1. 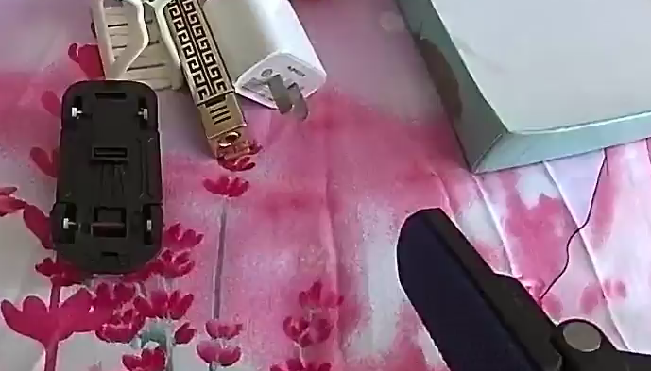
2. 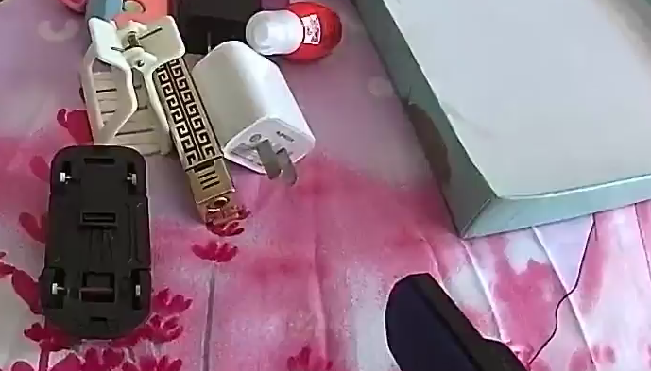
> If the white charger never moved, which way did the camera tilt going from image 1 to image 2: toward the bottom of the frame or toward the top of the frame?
toward the top of the frame
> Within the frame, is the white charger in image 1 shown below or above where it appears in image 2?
above
